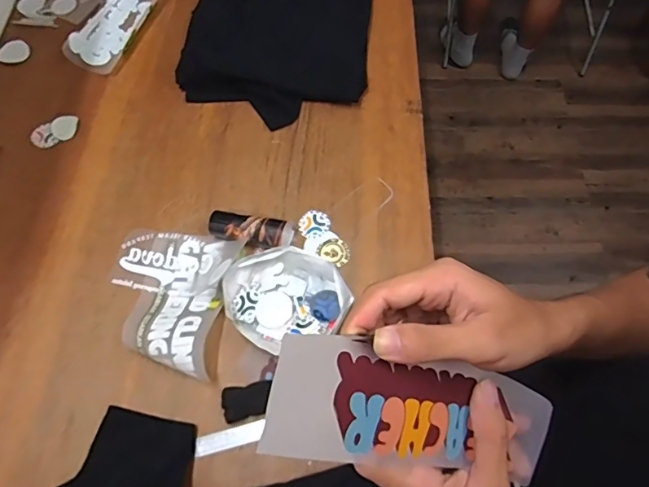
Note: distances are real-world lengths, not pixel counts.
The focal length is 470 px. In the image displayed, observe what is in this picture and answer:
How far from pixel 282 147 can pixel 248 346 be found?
37.7 centimetres

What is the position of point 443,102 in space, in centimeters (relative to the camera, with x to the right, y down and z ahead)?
(50.1, -59.4, 189.2)

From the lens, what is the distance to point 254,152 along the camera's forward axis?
0.927m

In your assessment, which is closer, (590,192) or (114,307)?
(114,307)

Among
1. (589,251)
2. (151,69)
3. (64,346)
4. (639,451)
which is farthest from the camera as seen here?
(589,251)

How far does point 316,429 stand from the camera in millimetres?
235

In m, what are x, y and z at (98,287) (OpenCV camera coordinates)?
(-0.371, 0.068, 0.858)

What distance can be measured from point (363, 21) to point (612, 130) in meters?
1.374

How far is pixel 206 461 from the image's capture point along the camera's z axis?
0.733 metres

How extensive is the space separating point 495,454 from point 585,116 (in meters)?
1.986

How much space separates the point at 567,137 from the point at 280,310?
1.581m

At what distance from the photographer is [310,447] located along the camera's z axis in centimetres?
23.5

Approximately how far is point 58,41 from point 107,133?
0.926ft

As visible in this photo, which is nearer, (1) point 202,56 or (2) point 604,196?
(1) point 202,56

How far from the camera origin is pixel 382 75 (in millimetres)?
980

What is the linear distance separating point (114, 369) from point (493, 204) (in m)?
1.355

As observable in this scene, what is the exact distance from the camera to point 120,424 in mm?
774

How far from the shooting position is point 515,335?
0.256m

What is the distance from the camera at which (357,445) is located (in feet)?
0.814

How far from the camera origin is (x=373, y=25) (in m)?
1.025

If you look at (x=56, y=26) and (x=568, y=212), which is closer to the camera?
(x=56, y=26)

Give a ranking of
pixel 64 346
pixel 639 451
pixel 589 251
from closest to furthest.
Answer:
pixel 639 451 < pixel 64 346 < pixel 589 251

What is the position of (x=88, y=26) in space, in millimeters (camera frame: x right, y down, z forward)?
(-508, -478, 1078)
